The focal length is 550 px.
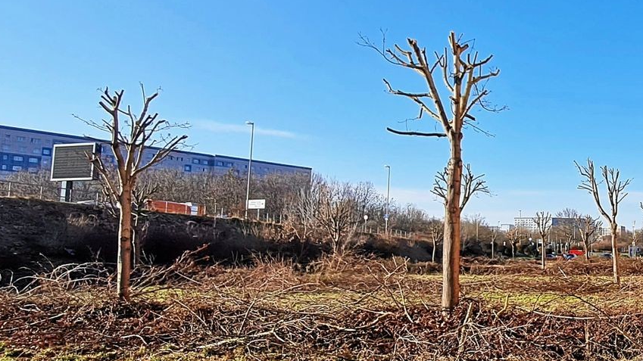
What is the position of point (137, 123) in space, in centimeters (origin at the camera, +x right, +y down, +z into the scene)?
(-306, -94, 900)

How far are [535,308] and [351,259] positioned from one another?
10387 millimetres

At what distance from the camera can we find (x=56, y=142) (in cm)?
7596

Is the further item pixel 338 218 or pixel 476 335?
pixel 338 218

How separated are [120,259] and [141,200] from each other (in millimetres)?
9764

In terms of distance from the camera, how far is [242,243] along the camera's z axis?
30.3 m

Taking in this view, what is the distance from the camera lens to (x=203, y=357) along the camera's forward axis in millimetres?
6240

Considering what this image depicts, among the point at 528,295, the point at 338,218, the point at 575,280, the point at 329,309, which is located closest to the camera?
the point at 329,309

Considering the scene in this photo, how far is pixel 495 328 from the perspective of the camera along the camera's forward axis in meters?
6.83

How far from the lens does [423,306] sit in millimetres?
8121

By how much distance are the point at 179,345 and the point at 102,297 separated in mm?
2588

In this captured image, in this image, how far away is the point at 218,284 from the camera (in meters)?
9.89

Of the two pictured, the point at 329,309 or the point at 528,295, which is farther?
the point at 528,295

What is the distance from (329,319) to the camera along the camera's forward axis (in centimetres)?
768

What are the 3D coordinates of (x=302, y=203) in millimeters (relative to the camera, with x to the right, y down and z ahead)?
(-1388, 1693, 39197)

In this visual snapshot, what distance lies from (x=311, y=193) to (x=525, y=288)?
28.9 metres

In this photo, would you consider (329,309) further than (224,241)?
No

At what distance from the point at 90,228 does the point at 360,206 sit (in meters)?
23.2

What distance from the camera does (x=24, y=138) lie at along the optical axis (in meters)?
75.1

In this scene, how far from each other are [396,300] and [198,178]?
169 ft

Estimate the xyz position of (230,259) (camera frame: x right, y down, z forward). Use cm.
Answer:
(-448, 392, 2671)

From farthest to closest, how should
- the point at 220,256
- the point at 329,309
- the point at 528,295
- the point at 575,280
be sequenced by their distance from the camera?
the point at 220,256 > the point at 575,280 > the point at 528,295 > the point at 329,309

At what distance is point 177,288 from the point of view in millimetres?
9787
